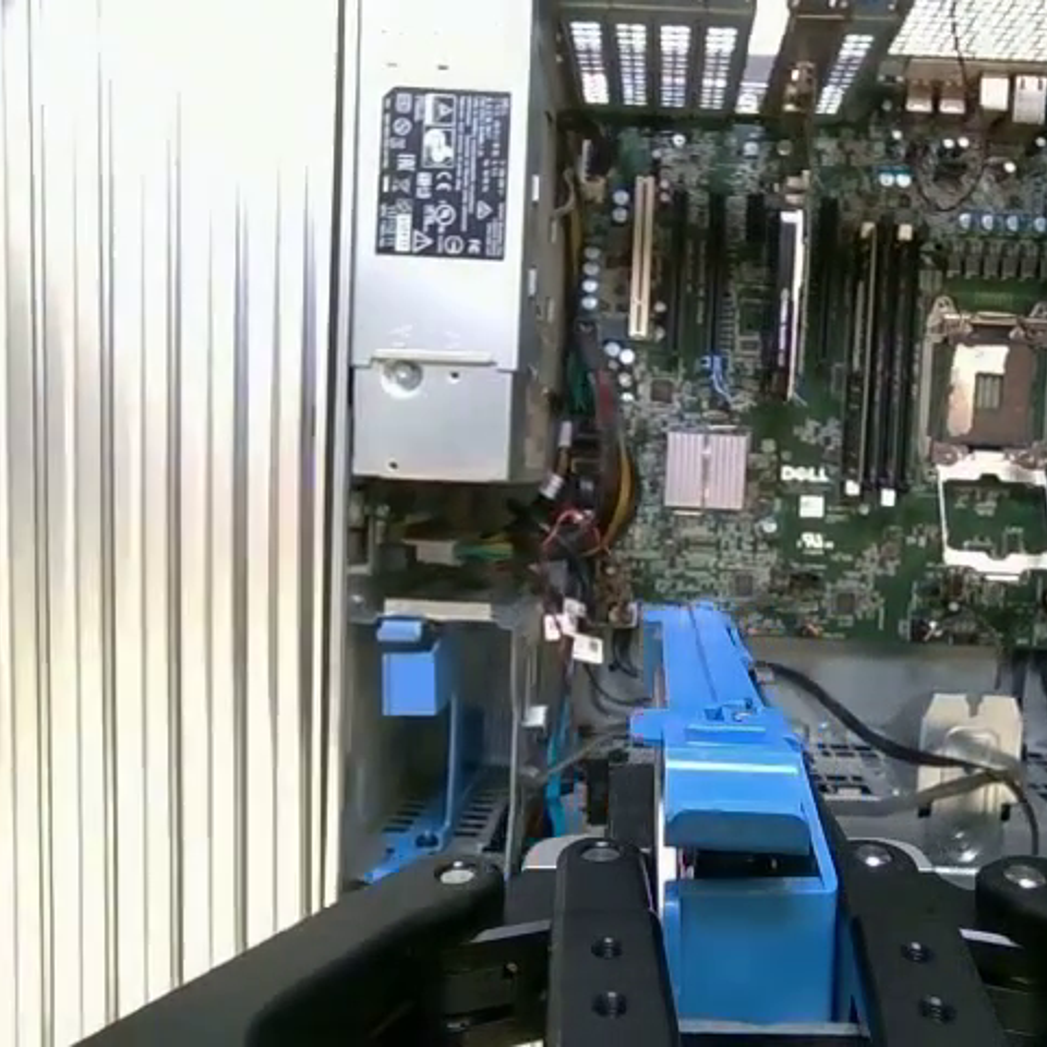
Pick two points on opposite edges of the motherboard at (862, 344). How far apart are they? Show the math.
Actual size ≈ 29.4 cm
Edge pixels: (845, 636), (876, 115)
Apparent size = √((876 − 845)² + (636 − 115)²) = 522 px
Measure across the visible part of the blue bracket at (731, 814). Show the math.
Actual size ≈ 2.0 cm
Edge pixels: (664, 825), (814, 802)
Apparent size = √((814 − 664)² + (825 − 802)²) = 152 px
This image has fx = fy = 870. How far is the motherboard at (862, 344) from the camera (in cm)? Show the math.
Distance from the camera = focal length × actual size / apparent size = 870 × 29.4 / 522 = 49.0 cm
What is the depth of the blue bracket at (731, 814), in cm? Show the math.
Distance from the camera = focal length × actual size / apparent size = 870 × 2.0 / 152 = 11.4 cm
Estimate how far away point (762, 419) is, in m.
0.493
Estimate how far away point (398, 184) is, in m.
0.338
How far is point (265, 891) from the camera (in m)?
0.529
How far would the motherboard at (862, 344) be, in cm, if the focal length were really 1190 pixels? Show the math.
Distance from the camera = focal length × actual size / apparent size = 1190 × 29.4 / 522 = 67.0 cm
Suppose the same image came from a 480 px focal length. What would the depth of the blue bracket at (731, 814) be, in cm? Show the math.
Distance from the camera = focal length × actual size / apparent size = 480 × 2.0 / 152 = 6.3 cm
